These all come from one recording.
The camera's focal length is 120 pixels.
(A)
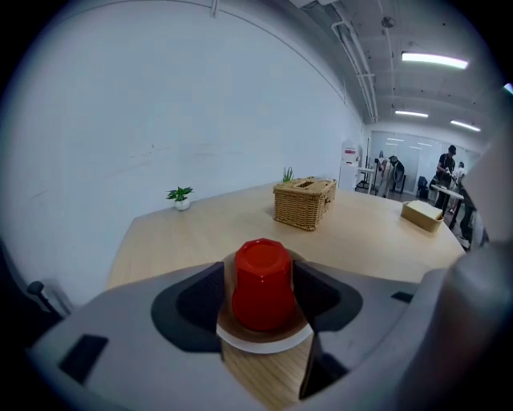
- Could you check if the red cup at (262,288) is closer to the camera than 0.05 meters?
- Nope.
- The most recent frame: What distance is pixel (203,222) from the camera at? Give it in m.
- Around 0.349 meters.
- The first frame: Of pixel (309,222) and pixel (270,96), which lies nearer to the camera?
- Pixel (309,222).
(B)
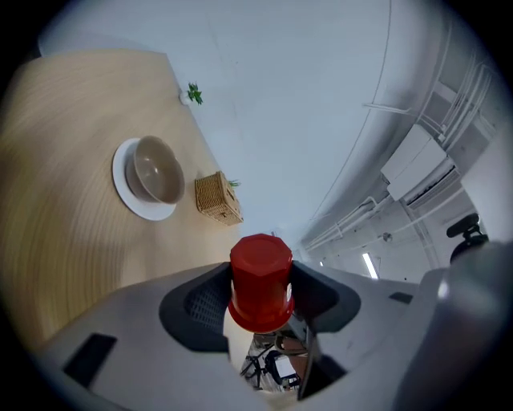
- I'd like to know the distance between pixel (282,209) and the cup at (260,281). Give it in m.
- Around 1.893 meters.
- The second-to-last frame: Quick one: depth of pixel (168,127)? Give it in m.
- Around 0.423 meters.
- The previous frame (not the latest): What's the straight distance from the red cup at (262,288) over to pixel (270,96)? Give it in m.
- Around 1.068 meters.
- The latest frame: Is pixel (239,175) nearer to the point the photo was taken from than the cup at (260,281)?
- Nope.
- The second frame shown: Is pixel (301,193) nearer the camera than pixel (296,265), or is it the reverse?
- Pixel (296,265).
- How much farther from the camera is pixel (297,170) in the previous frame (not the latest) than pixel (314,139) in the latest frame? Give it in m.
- 0.176 meters.
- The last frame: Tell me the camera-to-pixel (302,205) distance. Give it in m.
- Around 1.984 meters.
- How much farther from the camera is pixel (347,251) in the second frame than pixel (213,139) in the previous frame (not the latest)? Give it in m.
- 2.989 meters.
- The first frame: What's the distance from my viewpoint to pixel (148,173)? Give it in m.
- Around 0.416 meters.
